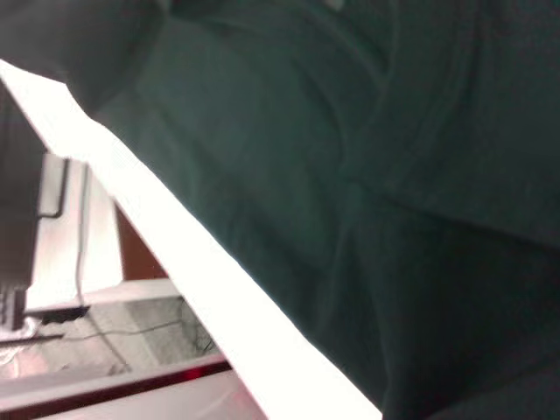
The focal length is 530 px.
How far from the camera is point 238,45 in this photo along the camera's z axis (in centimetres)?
27.8

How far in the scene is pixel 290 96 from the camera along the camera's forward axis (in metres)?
0.252

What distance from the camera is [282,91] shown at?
10.07 inches
